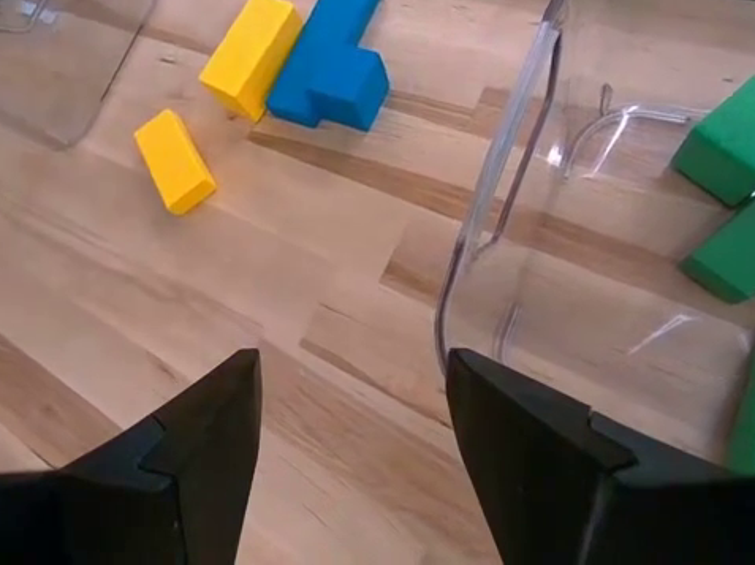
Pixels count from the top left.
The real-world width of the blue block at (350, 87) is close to 39 millimeters.
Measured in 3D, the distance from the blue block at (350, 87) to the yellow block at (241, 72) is 66 millimeters.
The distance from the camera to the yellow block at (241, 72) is 280 millimeters.
